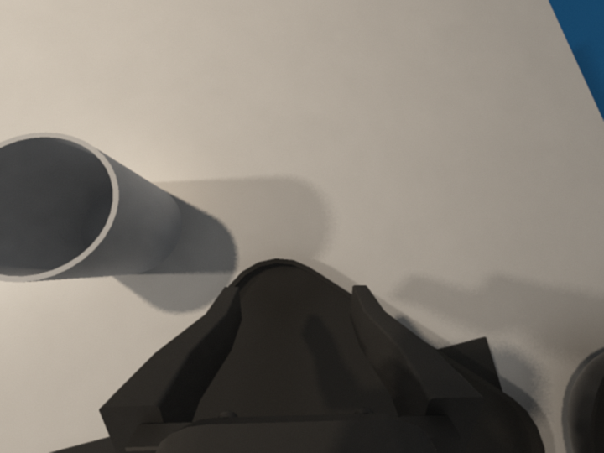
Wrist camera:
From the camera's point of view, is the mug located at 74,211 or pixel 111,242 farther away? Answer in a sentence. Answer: Between pixel 111,242 and the mug located at 74,211, the one lying at greater depth is the mug located at 74,211.
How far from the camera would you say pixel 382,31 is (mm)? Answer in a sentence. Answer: The distance from the camera to pixel 382,31 is 261 millimetres.
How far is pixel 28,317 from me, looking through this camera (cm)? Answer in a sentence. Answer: The range from the camera to pixel 28,317 is 17.5 centimetres.
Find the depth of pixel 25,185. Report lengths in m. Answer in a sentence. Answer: Pixel 25,185 lies at roughly 0.142 metres from the camera.
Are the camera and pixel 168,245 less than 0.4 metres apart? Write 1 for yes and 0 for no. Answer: 1
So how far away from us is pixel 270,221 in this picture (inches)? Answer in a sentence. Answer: Relative to the camera, pixel 270,221 sits at a depth of 8.2 inches.
